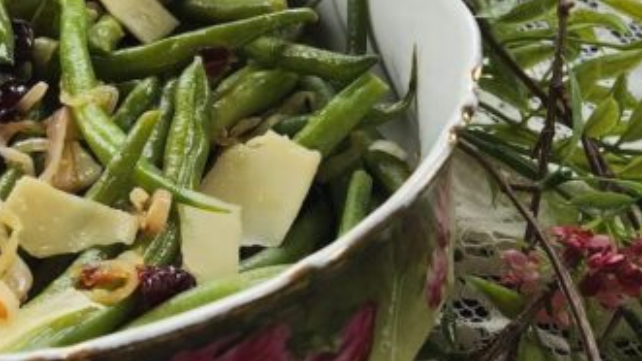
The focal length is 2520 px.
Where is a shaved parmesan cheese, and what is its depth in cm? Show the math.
Location: (63, 220)
Opposite edges: (6, 208), (134, 235)
Size in pixels = √((134 - 6)² + (235 - 208)²) = 131 px
Real size ≈ 3.7 cm
Depth = focal length · real size / size in pixels = 2520 · 3.7 / 131 = 71.2 cm
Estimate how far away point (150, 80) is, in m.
0.763
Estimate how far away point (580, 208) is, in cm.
73.0
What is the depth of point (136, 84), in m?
0.762
